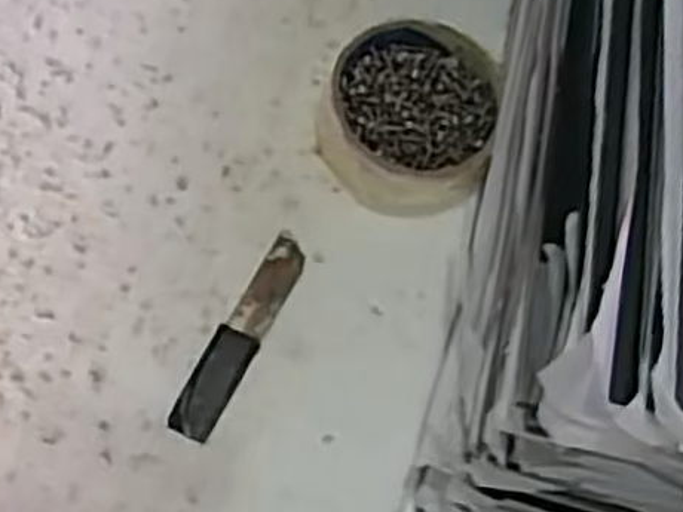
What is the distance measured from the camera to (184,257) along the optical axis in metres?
0.505

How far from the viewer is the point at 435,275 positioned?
1.662 feet

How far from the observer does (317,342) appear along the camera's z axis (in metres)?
0.494

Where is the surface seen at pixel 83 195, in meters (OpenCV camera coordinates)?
(-0.123, -0.029, 0.508)

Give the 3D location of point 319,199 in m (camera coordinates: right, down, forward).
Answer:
(-0.011, -0.028, 0.524)

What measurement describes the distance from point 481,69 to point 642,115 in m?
0.195

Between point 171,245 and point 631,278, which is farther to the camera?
point 171,245

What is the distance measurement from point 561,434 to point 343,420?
0.559ft

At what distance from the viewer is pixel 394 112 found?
52.2cm

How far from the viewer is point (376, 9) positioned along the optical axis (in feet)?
1.843

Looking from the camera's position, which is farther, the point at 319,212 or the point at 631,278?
the point at 319,212

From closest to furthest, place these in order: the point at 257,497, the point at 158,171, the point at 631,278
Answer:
the point at 631,278
the point at 257,497
the point at 158,171

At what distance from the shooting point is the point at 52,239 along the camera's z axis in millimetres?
500

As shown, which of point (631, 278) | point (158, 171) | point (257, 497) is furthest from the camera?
point (158, 171)

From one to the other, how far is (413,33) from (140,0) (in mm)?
142

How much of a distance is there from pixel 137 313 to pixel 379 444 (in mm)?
124

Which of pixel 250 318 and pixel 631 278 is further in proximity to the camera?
pixel 250 318

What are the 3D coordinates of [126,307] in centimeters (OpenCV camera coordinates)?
(-9.8, 2.4, 49.0)

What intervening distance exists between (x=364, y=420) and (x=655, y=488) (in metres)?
0.146

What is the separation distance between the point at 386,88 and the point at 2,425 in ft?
0.783

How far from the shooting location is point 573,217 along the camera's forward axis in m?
0.352

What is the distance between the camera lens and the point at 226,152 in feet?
1.715

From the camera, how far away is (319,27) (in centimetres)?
55.2
